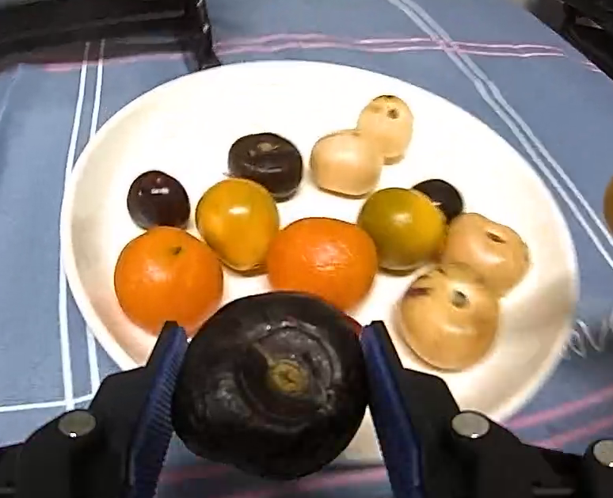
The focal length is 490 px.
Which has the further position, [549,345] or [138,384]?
[549,345]

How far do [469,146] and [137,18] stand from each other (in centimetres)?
25.6

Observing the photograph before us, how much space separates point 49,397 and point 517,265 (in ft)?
0.71

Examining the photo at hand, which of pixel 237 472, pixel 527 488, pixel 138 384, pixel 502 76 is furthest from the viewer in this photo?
pixel 502 76

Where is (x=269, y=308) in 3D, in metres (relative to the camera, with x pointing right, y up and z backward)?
(-0.008, -0.014, -0.113)

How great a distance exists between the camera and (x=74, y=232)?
19.2 cm

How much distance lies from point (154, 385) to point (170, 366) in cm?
1.1

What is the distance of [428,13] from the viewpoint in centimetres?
44.0

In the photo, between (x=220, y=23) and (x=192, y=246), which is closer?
(x=192, y=246)

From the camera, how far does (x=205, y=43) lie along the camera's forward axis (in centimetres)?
31.7

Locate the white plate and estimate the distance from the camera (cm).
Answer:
(130, 149), 24.5 cm

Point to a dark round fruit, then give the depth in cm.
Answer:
(272, 403), 10.2 cm

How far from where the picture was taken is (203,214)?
0.21 meters

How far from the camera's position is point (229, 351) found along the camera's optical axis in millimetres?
106

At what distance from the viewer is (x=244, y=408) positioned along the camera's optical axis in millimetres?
101

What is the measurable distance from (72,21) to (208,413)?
0.33 metres

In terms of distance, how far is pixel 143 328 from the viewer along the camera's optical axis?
0.18 metres

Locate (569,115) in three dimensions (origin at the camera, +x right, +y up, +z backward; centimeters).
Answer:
(22.6, 10.7, -35.9)

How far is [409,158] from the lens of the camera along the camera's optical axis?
0.971 ft
